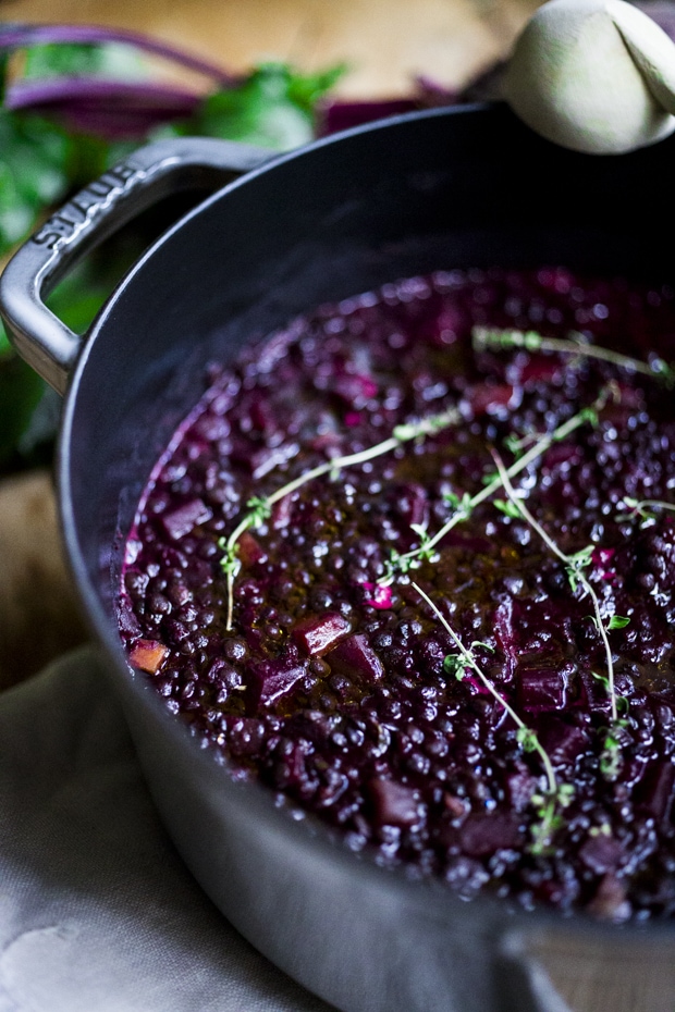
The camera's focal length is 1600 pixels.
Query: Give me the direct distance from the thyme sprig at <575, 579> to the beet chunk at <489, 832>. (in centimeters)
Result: 6.8 centimeters.
